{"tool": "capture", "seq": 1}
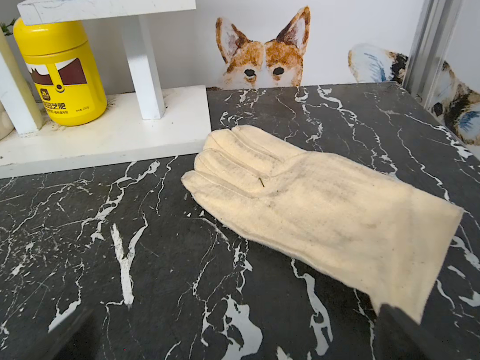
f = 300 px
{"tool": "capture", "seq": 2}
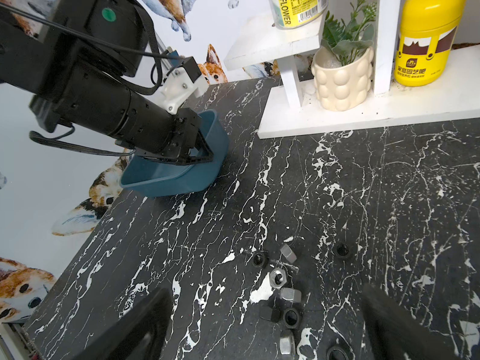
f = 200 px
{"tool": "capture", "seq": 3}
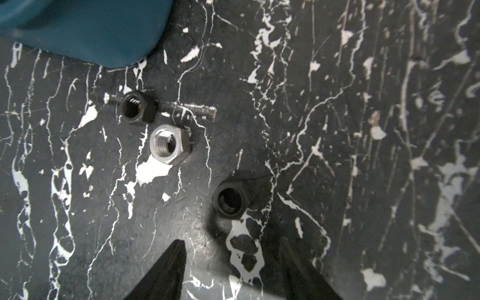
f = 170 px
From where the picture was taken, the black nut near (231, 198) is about 4 in away.
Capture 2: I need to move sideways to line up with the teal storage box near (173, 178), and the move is 7 in to the left.
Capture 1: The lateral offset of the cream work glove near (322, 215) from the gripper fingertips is 3 in to the right.
